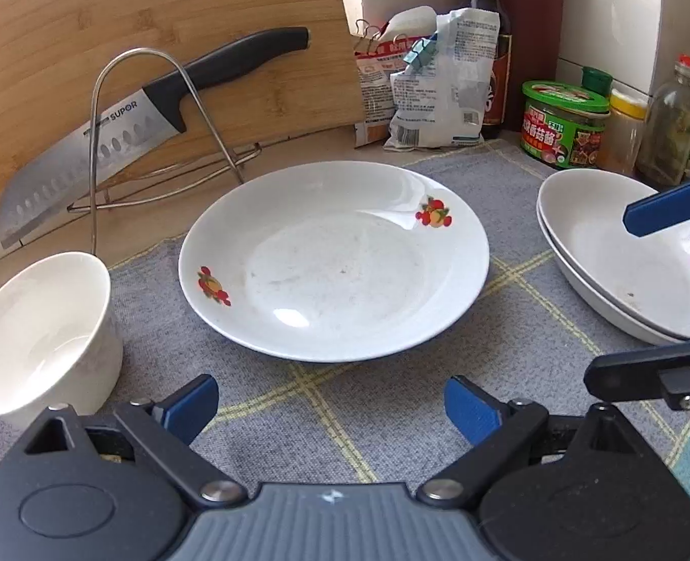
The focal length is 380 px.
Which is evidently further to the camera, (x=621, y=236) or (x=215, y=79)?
(x=621, y=236)

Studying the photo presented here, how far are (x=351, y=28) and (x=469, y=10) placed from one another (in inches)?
5.97

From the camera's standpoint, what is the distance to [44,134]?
204mm

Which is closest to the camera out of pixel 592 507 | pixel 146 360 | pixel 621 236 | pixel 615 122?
pixel 592 507

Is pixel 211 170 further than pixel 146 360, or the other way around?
pixel 211 170

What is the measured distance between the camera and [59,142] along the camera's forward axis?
0.206 m

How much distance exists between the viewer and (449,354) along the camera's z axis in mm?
187

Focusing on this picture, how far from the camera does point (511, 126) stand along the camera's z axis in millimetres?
415

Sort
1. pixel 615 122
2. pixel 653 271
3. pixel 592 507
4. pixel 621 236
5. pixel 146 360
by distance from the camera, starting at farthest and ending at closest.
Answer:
pixel 615 122, pixel 621 236, pixel 653 271, pixel 146 360, pixel 592 507

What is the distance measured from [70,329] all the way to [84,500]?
0.611 feet

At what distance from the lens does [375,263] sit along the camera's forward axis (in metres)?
0.233

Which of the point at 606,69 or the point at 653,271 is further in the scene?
the point at 606,69

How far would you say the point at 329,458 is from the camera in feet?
0.491

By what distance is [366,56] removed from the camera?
348 millimetres

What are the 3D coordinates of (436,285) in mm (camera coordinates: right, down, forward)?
(51, 2, 208)

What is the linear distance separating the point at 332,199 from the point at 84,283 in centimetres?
17.8

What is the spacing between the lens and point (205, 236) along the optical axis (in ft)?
0.744

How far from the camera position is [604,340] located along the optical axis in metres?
0.186

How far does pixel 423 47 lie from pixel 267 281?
26.1cm

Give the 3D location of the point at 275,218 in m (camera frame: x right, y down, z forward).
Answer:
(-0.049, -0.044, 0.263)

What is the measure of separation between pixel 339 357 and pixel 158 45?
259 mm

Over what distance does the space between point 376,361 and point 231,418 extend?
76 millimetres

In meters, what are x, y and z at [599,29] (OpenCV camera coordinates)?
(0.323, -0.317, 0.313)
